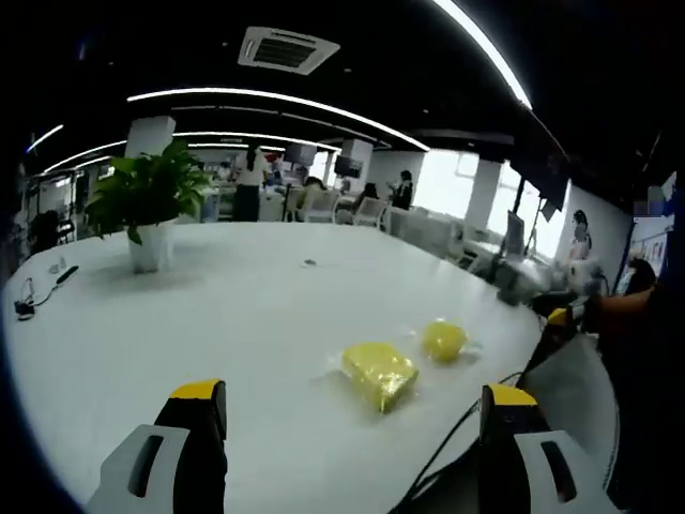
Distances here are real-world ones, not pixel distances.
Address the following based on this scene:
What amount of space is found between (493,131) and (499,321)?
4.160m

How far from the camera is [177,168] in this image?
1.190 feet

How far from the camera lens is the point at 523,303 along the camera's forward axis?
0.735m

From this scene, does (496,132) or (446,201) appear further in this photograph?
(446,201)

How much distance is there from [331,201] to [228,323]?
9.340ft

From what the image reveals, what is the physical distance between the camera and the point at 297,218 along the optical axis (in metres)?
3.032

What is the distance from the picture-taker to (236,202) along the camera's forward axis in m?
2.417

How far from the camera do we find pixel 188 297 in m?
0.367

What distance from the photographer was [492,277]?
102.6 cm

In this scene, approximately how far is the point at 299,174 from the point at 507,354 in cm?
356.0

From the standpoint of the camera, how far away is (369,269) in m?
0.717

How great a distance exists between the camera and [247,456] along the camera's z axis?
0.506 ft

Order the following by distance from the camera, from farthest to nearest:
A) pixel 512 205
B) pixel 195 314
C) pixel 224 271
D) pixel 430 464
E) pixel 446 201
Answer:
pixel 446 201, pixel 512 205, pixel 224 271, pixel 195 314, pixel 430 464

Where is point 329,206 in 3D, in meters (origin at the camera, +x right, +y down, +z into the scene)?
(-0.345, -0.999, 2.964)

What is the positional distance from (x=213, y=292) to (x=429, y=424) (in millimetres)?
454

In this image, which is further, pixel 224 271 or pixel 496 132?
pixel 496 132

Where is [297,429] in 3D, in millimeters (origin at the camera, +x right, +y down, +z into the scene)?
(-63, 164, 203)

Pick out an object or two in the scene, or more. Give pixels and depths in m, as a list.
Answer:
- rectangular yellow block (378, 374): 0.259 m
- round yellow block (442, 339): 0.356 m
